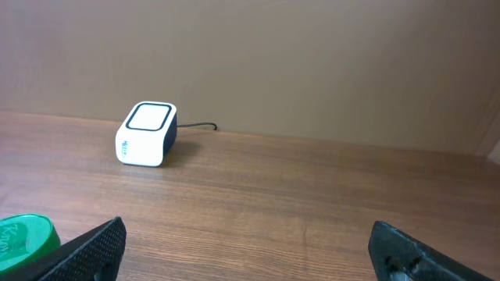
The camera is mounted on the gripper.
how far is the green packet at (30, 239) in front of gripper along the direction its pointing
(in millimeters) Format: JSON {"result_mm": 81}
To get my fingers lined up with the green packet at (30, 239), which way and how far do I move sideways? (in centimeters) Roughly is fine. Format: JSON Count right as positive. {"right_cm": -18}
